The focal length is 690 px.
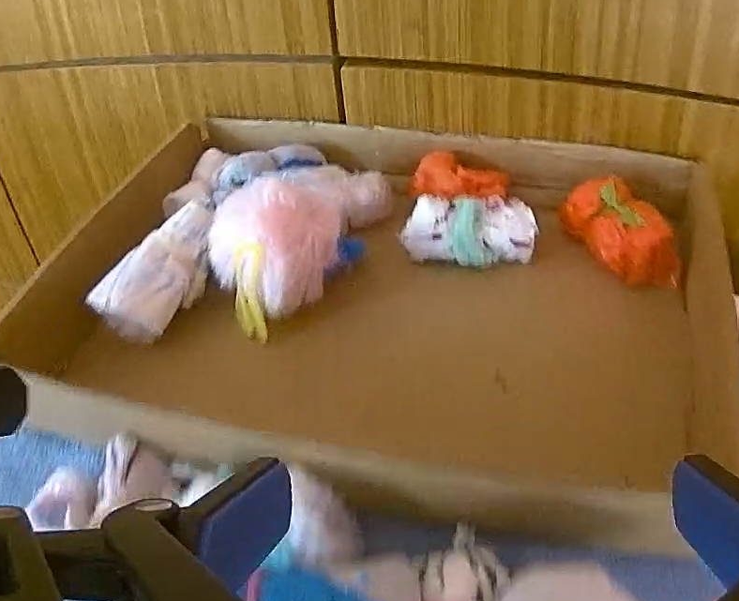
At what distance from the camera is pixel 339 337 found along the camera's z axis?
32.6 centimetres

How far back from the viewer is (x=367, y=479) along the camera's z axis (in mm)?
236

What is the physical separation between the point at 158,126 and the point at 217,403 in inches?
9.21

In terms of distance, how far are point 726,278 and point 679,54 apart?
0.399 ft

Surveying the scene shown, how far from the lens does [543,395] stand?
0.951 feet

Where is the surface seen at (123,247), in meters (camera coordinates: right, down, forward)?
(-0.135, -0.029, 0.364)

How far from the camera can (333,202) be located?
0.353m

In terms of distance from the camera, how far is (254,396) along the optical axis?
304 mm

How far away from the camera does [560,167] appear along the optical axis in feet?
1.223

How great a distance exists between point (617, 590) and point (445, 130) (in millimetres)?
272

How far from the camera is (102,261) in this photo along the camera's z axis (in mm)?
350

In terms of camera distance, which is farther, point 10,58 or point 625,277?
point 10,58

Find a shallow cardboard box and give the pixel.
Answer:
(712,323)

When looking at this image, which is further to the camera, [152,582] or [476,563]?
[476,563]

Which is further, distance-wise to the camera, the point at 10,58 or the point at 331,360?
the point at 10,58

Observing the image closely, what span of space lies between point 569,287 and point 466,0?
0.155 m

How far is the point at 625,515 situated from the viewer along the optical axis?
212 mm

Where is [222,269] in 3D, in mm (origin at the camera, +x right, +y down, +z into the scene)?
(-70, -15, 328)
